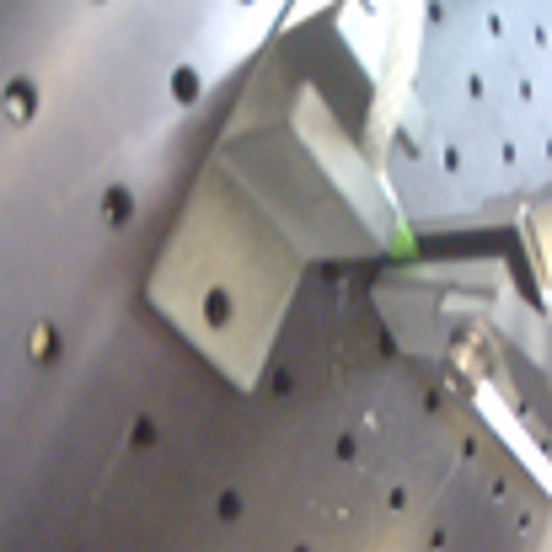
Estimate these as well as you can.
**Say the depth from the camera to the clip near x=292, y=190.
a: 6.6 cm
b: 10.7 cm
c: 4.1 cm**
b

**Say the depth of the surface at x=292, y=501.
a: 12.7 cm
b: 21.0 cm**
a

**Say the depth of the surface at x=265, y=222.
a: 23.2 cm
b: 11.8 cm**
b

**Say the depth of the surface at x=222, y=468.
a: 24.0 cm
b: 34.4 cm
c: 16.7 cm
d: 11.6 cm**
d

